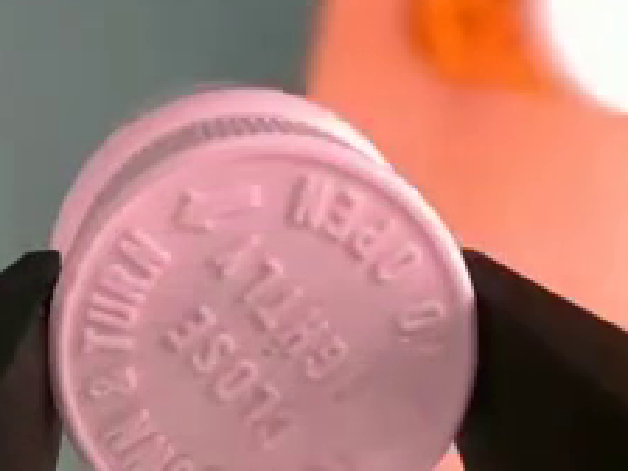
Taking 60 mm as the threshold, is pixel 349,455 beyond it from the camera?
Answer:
Yes.
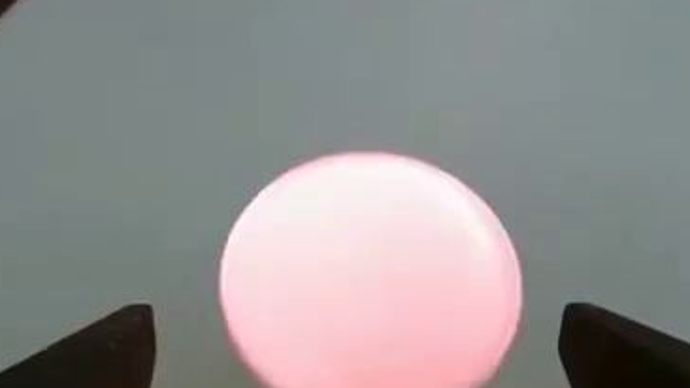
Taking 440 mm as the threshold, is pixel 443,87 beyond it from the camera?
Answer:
No.
